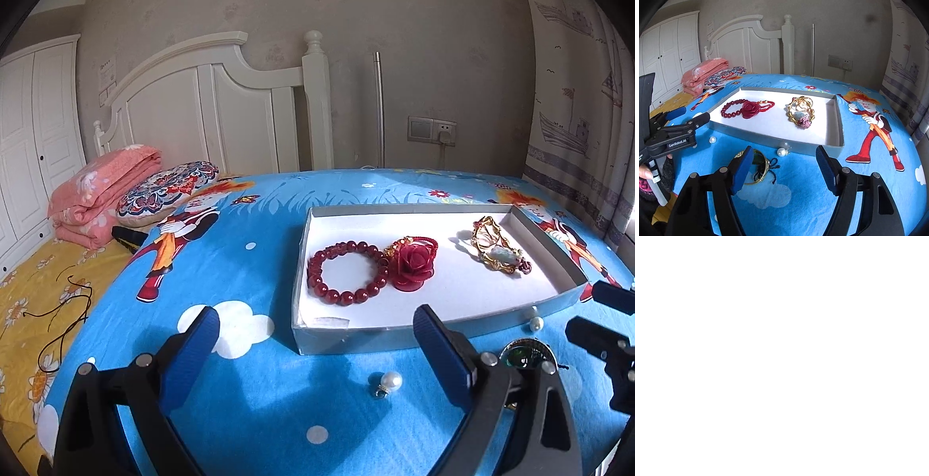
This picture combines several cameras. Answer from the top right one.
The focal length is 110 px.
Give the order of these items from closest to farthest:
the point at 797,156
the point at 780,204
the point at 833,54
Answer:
the point at 780,204 → the point at 797,156 → the point at 833,54

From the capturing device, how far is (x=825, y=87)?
38.3cm

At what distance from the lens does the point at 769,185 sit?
132 millimetres

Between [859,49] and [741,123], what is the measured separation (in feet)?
2.623

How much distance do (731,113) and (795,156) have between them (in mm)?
197

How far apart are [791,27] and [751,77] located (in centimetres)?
51.3

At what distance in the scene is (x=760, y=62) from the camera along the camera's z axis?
89.6cm

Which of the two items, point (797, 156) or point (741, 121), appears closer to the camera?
point (797, 156)

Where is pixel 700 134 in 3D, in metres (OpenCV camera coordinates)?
(-0.198, 0.034, 0.208)

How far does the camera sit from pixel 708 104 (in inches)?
12.78

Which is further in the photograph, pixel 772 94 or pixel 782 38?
pixel 782 38

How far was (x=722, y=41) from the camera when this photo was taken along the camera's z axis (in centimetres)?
94.4

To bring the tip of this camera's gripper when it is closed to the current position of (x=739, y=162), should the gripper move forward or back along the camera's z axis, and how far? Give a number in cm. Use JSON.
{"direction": "back", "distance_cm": 5.0}

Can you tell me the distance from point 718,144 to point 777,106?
16.7 centimetres

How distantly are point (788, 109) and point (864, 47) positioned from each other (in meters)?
0.719

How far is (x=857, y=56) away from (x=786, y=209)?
32.99 inches

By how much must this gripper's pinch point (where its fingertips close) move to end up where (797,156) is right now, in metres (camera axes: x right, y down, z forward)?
(0.019, 0.021, 0.038)

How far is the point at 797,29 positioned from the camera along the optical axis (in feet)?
2.053

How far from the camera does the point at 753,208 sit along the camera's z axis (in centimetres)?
10.4

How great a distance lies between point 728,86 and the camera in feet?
1.424

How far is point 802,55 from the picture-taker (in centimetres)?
73.4

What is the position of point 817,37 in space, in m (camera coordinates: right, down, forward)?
(0.224, -0.574, 0.606)

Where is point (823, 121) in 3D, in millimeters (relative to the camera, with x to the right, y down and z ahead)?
(80, 2, 228)

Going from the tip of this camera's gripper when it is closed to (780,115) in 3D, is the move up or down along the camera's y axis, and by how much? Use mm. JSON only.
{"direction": "up", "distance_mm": 47}

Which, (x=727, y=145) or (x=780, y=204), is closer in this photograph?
(x=780, y=204)

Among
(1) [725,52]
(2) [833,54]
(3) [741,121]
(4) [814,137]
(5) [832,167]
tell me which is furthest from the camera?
(1) [725,52]

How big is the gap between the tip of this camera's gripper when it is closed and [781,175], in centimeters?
4.4
